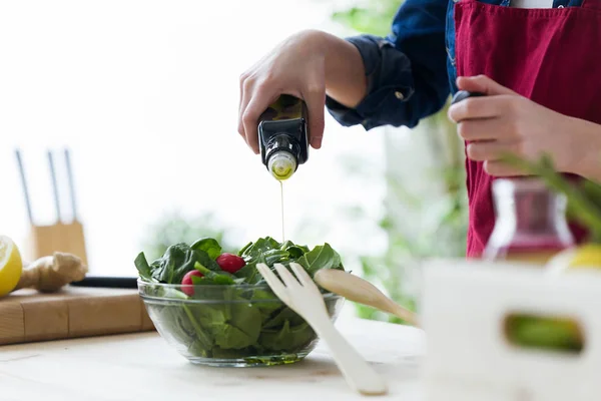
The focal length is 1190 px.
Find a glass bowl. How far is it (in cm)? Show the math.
Pixel: (230, 324)
Opposite edges: (146, 310), (317, 336)
Apparent size = √((317 − 146)² + (336 − 310)²) = 173 px
True size ≈ 20.4 cm
Distance from the camera = focal length × true size ÷ apparent size = 1190 × 20.4 ÷ 173 = 140.3 cm
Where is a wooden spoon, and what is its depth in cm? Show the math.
Pixel: (362, 293)
Opposite edges: (316, 273), (417, 319)
Apparent size = √((417 − 316)² + (319 − 273)²) = 111 px
True size ≈ 13.5 cm
Distance from the camera = focal length × true size ÷ apparent size = 1190 × 13.5 ÷ 111 = 144.7 cm
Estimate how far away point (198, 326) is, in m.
1.396
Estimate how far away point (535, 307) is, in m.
0.918
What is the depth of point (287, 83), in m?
1.702
